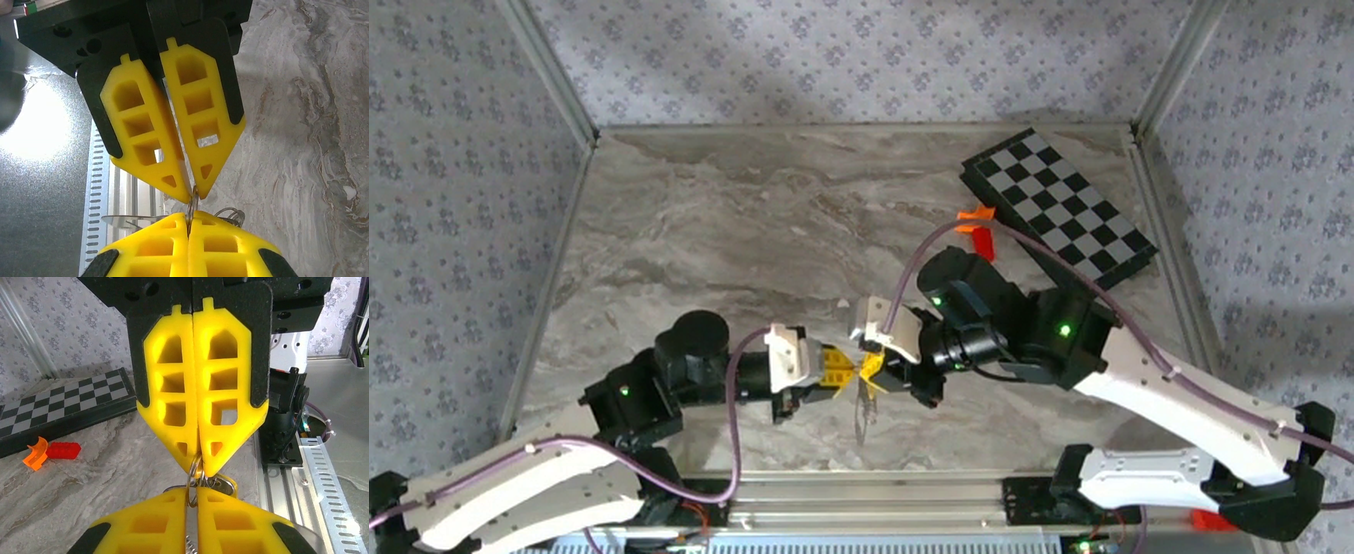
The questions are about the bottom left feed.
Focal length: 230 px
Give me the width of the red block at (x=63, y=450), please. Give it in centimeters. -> 3.6 cm
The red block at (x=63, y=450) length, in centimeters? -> 7.2 cm
